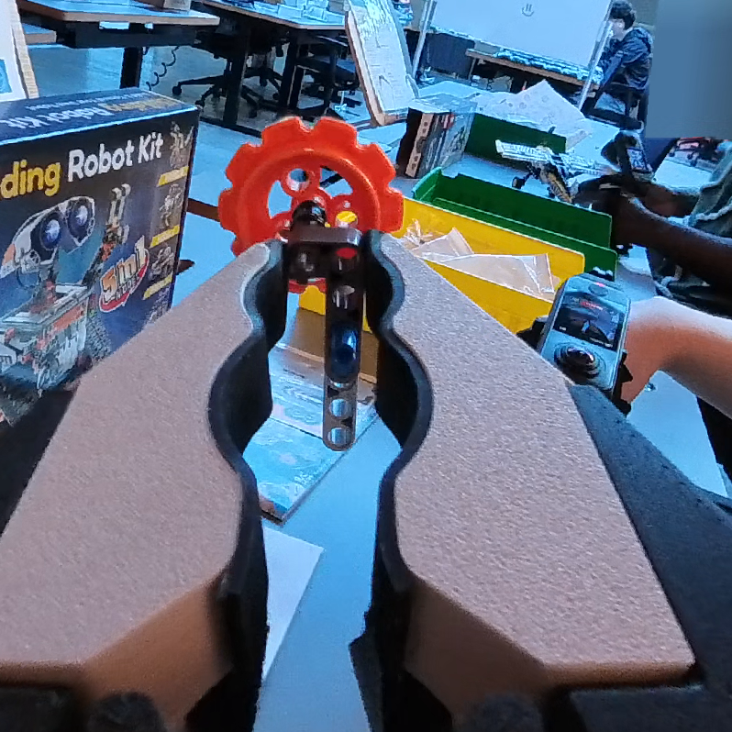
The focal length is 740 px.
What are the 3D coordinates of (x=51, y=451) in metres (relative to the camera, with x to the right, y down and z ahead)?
(-0.037, 0.009, 0.085)

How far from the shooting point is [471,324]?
0.356ft

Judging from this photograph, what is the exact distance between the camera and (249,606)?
76 millimetres

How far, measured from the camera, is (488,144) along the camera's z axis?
1876mm

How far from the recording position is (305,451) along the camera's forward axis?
57.1 cm

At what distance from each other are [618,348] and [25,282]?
33.6cm

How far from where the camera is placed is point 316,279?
0.153m

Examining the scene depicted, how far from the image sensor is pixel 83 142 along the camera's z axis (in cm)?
41.0

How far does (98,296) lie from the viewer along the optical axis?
1.585 ft

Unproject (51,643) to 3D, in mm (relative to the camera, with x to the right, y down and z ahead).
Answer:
(-28, 24, 67)

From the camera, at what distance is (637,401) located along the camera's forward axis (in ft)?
2.651

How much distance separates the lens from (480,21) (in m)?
3.886

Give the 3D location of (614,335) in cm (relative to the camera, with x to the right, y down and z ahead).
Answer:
(14.0, -2.0, 42.9)
